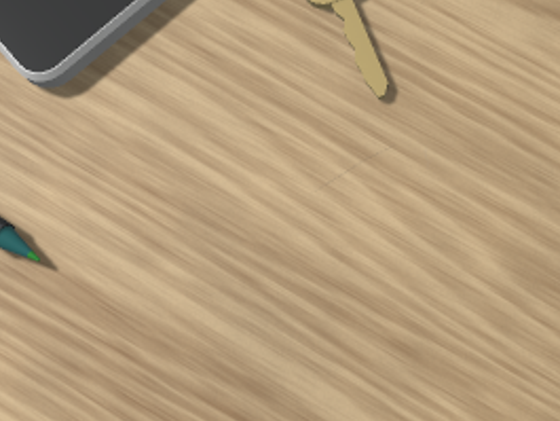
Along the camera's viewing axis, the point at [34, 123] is 29.8 cm out.
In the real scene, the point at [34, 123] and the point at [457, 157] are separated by 12.6 cm, point to point.
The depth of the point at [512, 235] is 25.6 cm.
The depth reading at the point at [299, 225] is 27.1 cm.
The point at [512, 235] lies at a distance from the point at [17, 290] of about 14.3 cm.
